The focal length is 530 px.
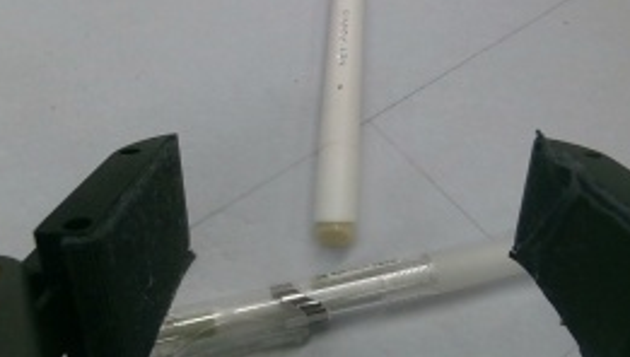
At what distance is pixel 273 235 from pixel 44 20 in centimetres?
12.9

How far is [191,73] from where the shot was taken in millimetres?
191

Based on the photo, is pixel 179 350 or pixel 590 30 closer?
pixel 179 350

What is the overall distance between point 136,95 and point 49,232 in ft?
0.38

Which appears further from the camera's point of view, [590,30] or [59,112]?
[590,30]

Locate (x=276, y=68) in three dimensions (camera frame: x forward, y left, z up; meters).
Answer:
(0.193, 0.014, 0.039)

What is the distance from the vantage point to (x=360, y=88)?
0.607 feet

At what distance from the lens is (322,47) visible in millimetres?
200

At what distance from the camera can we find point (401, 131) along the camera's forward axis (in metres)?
0.18

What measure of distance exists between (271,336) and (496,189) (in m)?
0.08

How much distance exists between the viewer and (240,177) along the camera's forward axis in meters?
0.17

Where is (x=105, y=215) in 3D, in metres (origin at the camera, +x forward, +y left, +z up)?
(0.079, 0.032, -0.006)

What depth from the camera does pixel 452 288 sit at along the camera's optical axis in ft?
0.47

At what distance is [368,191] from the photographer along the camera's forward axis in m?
0.16

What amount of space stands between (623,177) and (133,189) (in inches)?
3.24

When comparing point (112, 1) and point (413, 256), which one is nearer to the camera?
point (413, 256)

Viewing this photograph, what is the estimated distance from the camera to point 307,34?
0.666 ft
